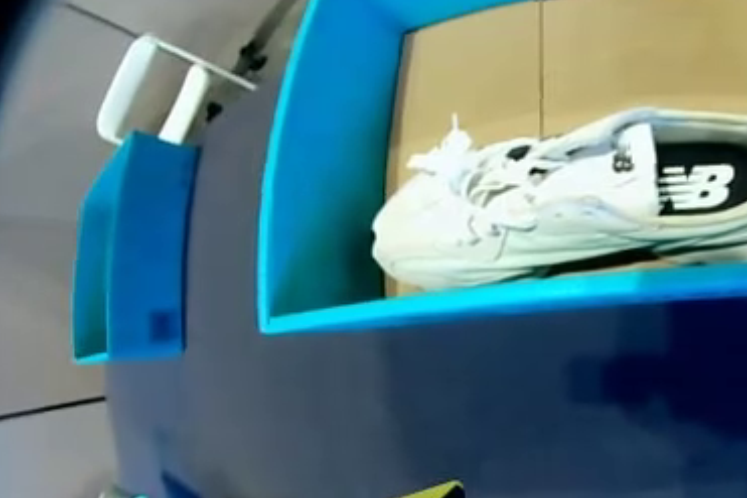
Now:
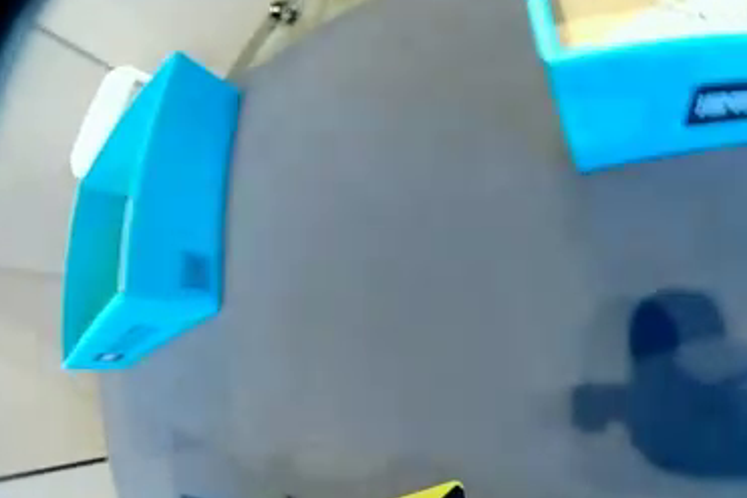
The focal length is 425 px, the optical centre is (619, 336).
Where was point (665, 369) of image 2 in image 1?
out of view
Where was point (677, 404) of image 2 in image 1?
out of view
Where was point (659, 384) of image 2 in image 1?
out of view
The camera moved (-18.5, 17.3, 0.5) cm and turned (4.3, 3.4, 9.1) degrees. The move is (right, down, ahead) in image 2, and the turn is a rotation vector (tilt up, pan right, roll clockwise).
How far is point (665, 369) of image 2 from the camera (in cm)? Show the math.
In image 1: out of view, so can't triangulate
Depth: about 30.2 cm
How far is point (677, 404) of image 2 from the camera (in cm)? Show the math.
In image 1: out of view, so can't triangulate
Depth: about 30.2 cm
